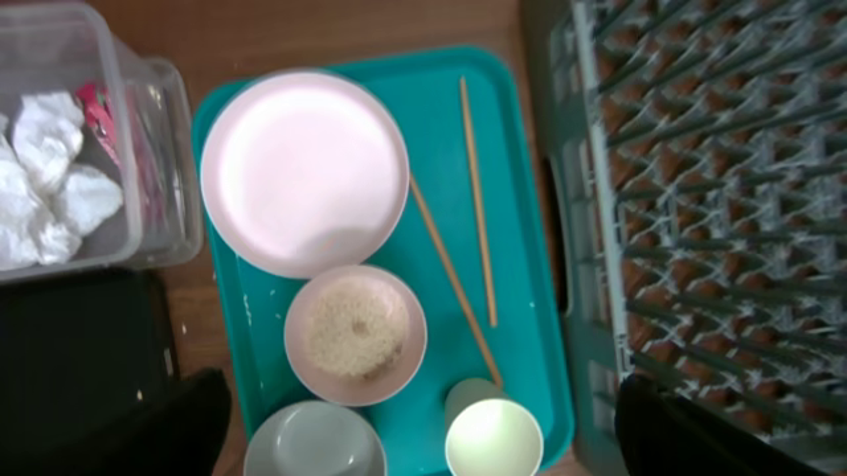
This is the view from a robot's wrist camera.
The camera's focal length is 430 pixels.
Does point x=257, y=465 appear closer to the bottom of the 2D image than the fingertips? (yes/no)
yes
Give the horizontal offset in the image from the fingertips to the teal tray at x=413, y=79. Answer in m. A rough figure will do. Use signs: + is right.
-0.01
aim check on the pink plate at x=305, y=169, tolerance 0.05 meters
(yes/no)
no
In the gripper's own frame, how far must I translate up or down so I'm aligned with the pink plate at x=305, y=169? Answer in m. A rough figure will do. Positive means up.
-0.05
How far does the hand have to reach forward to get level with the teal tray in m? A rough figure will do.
0.37
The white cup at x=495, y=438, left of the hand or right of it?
right
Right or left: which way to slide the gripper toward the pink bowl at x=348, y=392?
left
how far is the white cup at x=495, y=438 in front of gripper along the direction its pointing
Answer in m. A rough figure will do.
0.18
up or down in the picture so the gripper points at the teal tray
up
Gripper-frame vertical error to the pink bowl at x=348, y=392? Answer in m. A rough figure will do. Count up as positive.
-0.21
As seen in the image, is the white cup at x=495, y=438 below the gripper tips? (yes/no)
yes
